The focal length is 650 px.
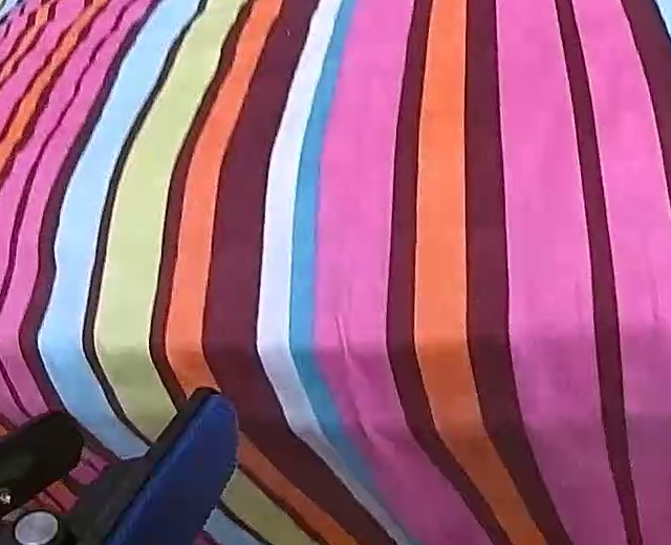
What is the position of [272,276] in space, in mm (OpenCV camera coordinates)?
(-22, 1, 218)

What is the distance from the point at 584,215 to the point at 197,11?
0.834ft

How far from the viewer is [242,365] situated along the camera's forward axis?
21.5cm

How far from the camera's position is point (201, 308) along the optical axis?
0.23 metres

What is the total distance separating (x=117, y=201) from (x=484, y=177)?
0.518 ft

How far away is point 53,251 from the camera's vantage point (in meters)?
0.27

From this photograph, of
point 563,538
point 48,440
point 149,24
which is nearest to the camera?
point 48,440

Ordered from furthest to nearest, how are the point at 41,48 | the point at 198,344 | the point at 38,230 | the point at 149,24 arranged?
the point at 41,48
the point at 149,24
the point at 38,230
the point at 198,344

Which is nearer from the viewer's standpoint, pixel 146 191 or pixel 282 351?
pixel 282 351

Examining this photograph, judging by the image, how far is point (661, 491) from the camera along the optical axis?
0.20 m

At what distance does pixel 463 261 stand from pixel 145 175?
5.85 inches

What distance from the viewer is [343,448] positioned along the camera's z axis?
22.1 cm

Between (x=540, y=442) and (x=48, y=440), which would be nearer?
(x=48, y=440)

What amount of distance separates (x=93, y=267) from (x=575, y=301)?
0.19m

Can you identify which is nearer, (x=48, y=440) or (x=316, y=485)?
(x=48, y=440)

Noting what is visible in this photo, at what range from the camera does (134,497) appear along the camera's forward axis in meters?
0.09

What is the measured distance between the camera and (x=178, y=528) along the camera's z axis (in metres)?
0.09

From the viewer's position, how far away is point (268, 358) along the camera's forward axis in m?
0.21

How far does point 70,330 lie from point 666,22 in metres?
0.26

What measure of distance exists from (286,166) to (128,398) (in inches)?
4.37

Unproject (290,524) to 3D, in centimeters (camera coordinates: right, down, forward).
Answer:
(-2.7, 12.2, 29.9)

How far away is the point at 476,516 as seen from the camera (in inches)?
9.66

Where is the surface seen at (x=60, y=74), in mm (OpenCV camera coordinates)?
(-180, -116, 368)
